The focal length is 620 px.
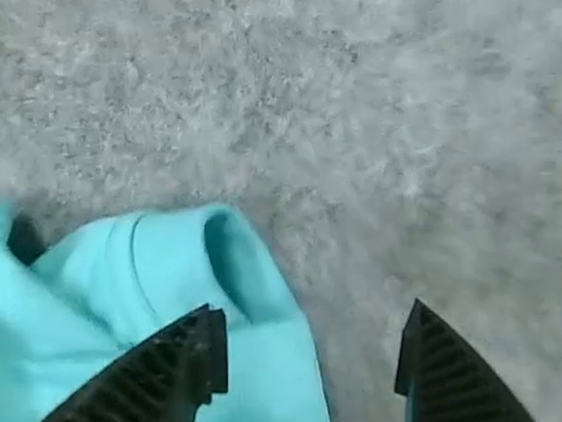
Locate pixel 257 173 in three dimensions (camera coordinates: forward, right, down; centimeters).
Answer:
(17.5, -0.7, -1.0)

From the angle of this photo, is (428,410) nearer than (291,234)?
Yes

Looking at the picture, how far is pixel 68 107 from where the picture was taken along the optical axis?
0.545ft

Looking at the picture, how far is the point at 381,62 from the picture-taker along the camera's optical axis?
6.81 inches

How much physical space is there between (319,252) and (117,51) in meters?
0.08

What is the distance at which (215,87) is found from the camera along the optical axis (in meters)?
0.17

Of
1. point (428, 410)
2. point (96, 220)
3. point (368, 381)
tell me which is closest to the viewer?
point (428, 410)

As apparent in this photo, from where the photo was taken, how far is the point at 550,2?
176 millimetres

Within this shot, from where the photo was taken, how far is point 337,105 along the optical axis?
0.17 m

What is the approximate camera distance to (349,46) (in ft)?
0.56

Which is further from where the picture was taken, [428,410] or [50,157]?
[50,157]

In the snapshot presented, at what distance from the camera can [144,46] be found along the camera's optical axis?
165 mm

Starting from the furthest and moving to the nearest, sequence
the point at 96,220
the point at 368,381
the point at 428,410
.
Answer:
the point at 368,381 > the point at 96,220 > the point at 428,410

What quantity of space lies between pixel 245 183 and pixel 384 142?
0.134 feet

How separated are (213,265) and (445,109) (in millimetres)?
78

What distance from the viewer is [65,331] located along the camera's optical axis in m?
0.15

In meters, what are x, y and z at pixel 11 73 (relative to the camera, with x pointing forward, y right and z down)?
(0.163, -0.070, -0.036)

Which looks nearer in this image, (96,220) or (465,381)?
(465,381)

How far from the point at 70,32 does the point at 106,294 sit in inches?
2.72

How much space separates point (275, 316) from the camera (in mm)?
169

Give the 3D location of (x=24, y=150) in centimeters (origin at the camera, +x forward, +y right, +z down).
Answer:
(16.7, -6.9, -1.6)

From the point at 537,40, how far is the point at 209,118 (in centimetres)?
9.3

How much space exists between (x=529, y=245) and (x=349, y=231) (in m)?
0.06
